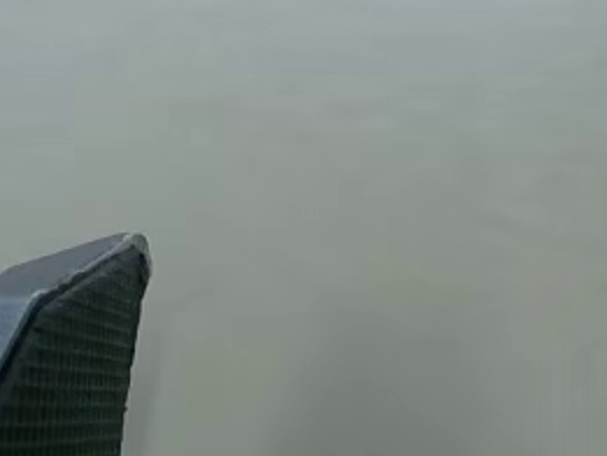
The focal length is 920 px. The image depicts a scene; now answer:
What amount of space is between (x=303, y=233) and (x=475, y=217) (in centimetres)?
2.8

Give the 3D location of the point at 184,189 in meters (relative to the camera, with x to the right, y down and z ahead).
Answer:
(-0.020, -0.007, 0.156)

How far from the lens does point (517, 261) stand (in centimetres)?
14.2

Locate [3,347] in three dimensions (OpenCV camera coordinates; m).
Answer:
(-0.023, 0.009, 0.073)

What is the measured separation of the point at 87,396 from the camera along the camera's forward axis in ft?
0.284

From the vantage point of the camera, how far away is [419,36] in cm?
18.4

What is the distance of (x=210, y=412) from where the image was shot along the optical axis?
127 millimetres

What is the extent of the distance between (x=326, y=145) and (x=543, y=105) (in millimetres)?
42

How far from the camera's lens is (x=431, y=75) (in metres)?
0.175

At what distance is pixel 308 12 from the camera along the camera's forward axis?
0.190 metres

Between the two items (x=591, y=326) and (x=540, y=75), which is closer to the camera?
(x=591, y=326)

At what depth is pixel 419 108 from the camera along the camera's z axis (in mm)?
168

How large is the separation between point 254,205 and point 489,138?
0.144ft

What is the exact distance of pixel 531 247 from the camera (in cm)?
14.4

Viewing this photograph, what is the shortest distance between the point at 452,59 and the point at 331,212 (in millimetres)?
48

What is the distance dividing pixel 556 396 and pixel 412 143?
5.5 centimetres

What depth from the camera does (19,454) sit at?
2.79 inches

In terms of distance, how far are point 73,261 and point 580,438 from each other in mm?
70

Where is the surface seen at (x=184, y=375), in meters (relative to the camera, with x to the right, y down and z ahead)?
(-0.016, 0.020, 0.131)
